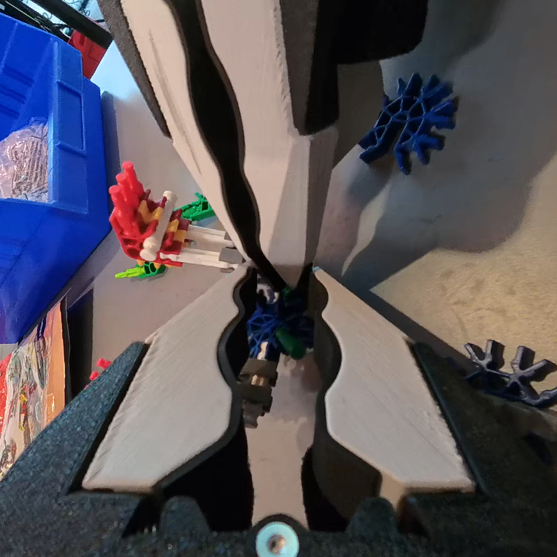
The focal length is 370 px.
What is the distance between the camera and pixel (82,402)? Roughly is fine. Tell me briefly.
Roughly 8 cm from the viewpoint.
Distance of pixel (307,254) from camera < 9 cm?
no
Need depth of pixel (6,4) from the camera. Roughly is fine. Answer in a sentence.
I'd say 241 cm.
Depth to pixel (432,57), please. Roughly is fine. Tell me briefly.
About 15 cm from the camera.
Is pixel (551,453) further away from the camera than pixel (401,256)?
no
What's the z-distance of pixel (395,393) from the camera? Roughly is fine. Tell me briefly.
Estimated at 8 cm.
